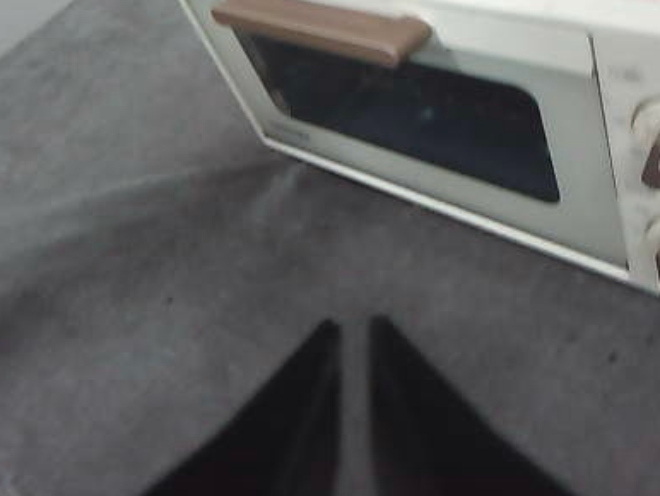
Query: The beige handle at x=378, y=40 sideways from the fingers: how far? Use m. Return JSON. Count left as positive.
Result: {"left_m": -0.012}
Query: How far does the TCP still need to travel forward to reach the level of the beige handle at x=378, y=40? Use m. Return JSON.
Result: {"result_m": 0.247}
